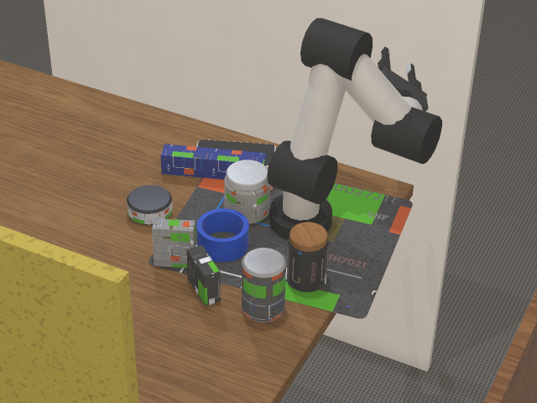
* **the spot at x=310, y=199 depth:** 2.07m
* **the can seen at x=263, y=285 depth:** 1.92m
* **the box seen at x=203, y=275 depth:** 1.96m
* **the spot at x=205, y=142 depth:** 2.36m
